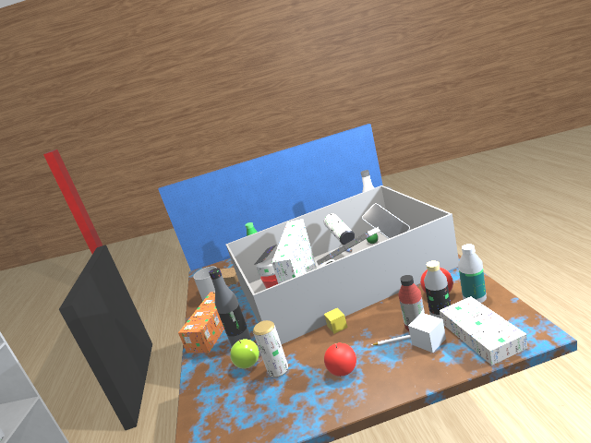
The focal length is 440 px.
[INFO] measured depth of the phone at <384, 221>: 140.0 centimeters
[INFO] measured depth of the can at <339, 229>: 140.4 centimeters
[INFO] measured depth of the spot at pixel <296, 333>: 117.8 centimeters
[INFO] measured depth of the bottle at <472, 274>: 108.4 centimeters
